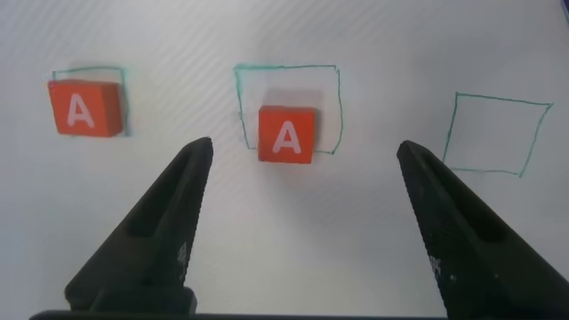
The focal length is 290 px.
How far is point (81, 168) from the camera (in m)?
0.187
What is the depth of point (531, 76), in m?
0.153
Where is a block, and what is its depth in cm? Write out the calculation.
Position in the image: (286, 133)
Edge pixels: (285, 162), (287, 106)
Size in the image = √((287 − 285)² + (162 − 106)²) = 56 px
True size ≈ 3.0 cm
Distance from the camera = focal length × true size / size in the image = 290 × 3.0 / 56 = 15.5 cm
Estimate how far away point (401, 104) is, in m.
0.162
